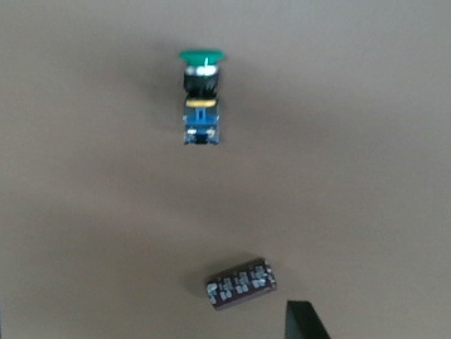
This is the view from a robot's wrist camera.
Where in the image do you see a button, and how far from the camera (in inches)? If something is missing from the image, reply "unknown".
(202, 98), 16.1 in

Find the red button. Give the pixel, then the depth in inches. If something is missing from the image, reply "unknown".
unknown

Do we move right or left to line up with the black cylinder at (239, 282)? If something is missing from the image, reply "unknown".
right

